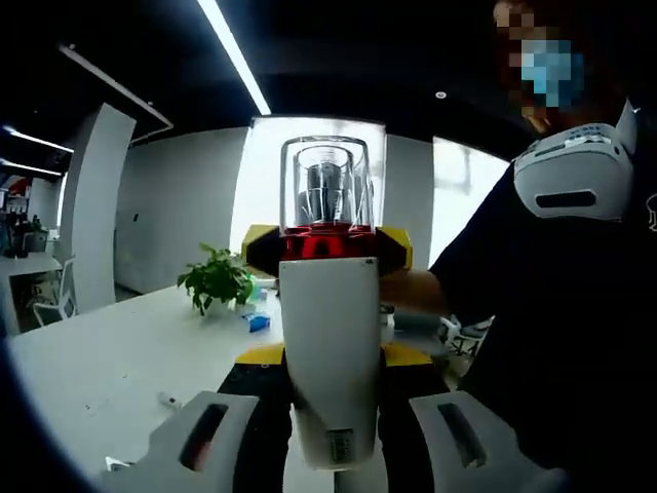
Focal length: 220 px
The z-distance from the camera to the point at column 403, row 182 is 98 inches.
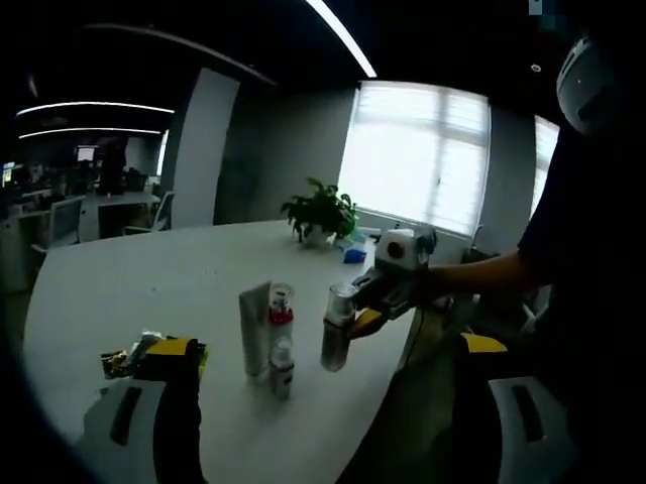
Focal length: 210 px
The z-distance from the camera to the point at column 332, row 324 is 9 inches.
